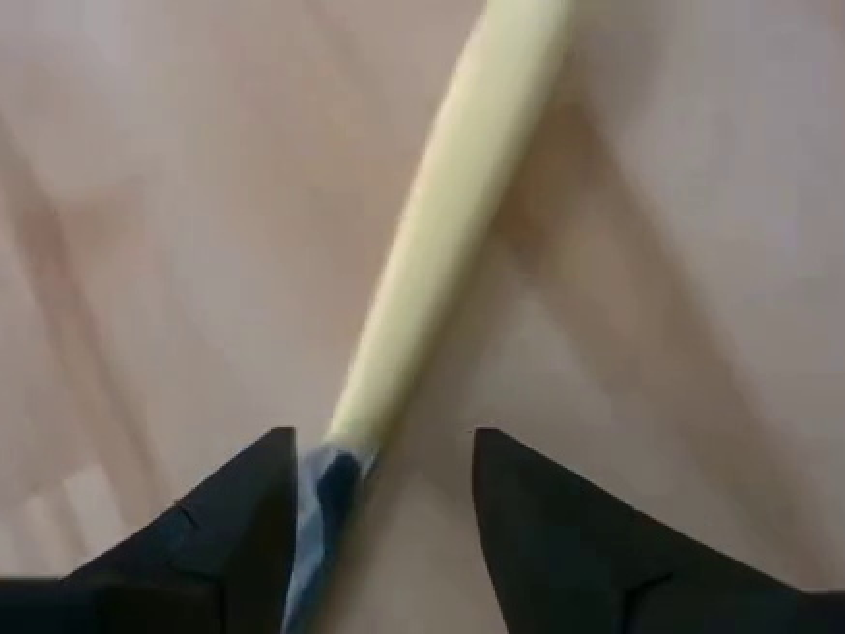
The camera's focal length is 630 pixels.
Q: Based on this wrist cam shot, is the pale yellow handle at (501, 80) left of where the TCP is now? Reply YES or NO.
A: NO.
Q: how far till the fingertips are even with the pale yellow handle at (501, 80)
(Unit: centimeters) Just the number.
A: 3.7
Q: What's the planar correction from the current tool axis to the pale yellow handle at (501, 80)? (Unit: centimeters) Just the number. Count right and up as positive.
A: 2.2, 6.4
